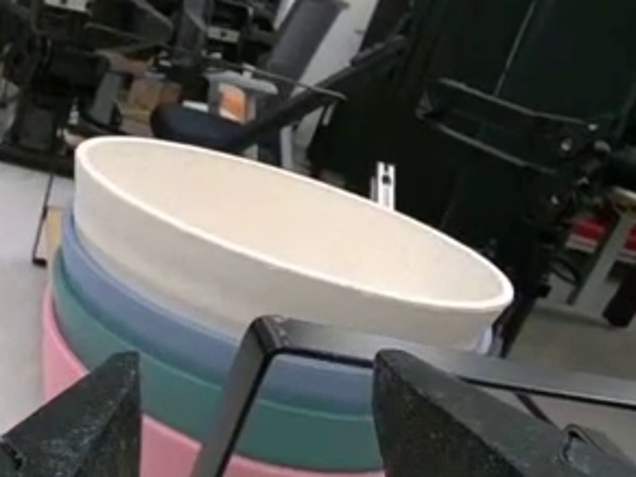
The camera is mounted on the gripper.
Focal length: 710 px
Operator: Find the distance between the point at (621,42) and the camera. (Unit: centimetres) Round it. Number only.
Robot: 215
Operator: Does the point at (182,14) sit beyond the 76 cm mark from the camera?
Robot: No
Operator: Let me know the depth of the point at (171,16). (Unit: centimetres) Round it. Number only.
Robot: 56
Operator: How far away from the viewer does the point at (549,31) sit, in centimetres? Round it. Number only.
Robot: 242
